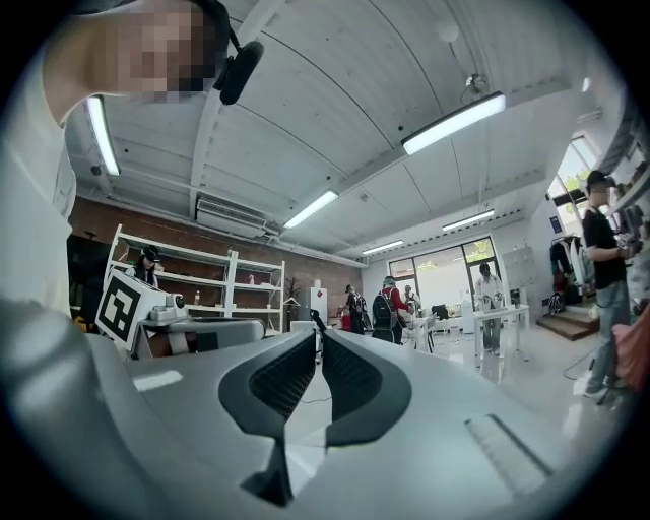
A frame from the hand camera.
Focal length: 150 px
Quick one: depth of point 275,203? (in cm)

In this image, the depth of point 275,203 is roughly 266.6 cm.

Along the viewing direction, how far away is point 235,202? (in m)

The distance from the camera to point 235,202 is 2.291 m.

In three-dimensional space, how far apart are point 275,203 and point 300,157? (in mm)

Measured in 3D, the distance from point 275,203 to point 300,157 is 1110 mm.

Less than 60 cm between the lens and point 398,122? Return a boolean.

false

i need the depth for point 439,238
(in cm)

In this image, the depth of point 439,238 is roughly 426.3 cm.

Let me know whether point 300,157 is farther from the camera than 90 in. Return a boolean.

false

